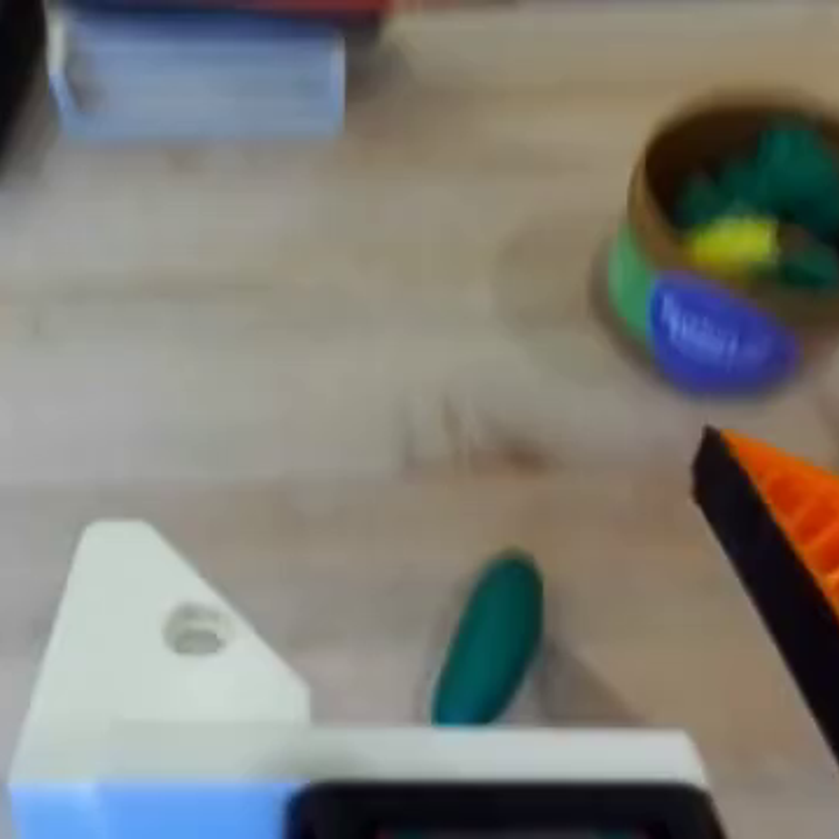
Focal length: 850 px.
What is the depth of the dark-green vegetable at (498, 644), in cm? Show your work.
Real size ≈ 3.4 cm
Endpoints: (457, 629), (533, 658)
Size in the image = sqrt((533 - 457)^2 + (658 - 629)^2) = 81 px
Distance = focal length * real size / size in the image = 850 * 3.4 / 81 = 35.7 cm
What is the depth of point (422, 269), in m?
0.498
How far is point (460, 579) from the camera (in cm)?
40.6
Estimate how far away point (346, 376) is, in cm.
46.2
